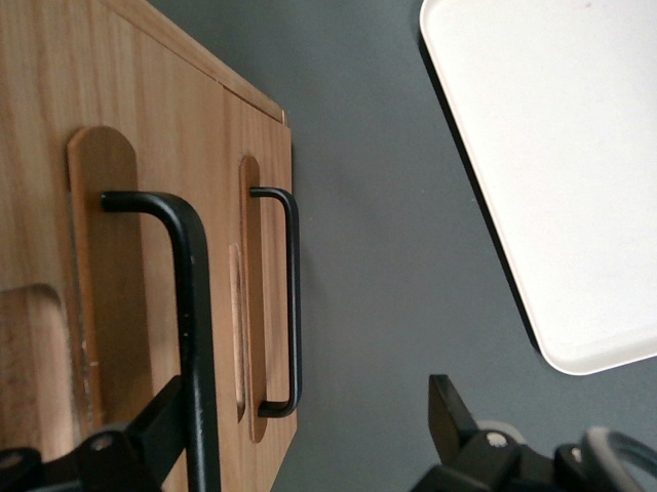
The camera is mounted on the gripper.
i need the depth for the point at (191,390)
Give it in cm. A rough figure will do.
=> 13 centimeters
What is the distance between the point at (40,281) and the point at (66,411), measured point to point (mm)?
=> 43 millimeters
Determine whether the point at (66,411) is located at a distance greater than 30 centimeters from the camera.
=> no
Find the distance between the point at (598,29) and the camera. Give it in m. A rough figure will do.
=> 0.34 meters
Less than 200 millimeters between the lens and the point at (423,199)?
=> no
